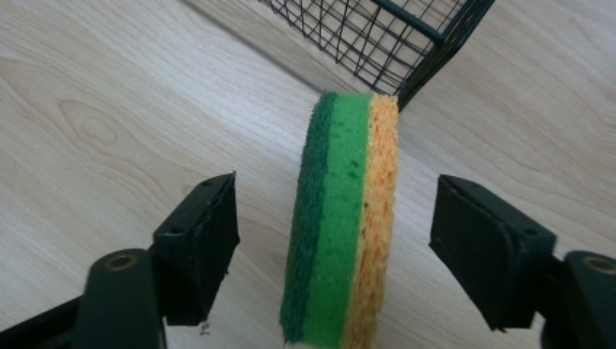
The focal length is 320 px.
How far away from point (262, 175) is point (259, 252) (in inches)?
1.77

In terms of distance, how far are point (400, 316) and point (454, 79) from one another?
5.67 inches

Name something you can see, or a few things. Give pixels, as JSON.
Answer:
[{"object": "sponge", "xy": [342, 224]}, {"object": "wire basket", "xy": [378, 37]}]

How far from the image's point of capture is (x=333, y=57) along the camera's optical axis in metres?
0.195

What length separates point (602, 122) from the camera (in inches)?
7.36

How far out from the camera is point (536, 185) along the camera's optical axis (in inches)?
7.21

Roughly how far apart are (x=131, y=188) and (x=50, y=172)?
0.052 meters

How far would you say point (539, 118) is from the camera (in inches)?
7.40

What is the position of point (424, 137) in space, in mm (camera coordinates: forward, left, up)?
(188, -71, 23)

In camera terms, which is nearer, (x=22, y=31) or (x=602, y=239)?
(x=602, y=239)

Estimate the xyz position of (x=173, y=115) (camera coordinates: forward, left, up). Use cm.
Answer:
(19.4, 8.2, 3.7)

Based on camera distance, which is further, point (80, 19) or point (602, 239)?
point (80, 19)

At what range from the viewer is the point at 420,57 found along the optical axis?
193 mm

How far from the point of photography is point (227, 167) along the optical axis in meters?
0.189

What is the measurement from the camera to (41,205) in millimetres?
188

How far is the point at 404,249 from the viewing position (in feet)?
0.593

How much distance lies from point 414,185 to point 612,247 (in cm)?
11.6
